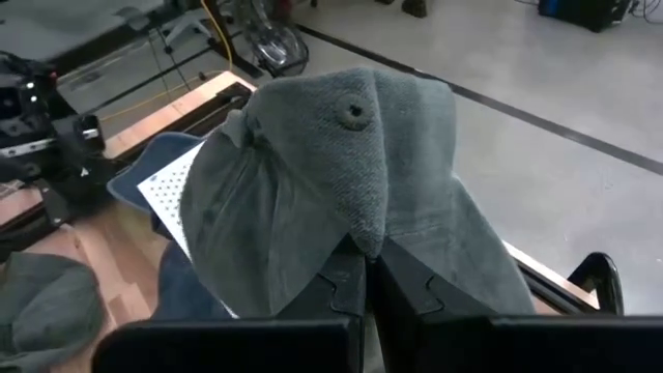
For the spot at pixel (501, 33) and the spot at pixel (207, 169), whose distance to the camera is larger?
spot at pixel (501, 33)
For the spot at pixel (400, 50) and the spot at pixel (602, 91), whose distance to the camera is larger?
spot at pixel (400, 50)
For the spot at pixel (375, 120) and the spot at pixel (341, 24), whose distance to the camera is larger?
spot at pixel (341, 24)
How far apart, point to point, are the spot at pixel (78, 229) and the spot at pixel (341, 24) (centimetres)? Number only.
262
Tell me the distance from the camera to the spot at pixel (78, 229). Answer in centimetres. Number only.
59
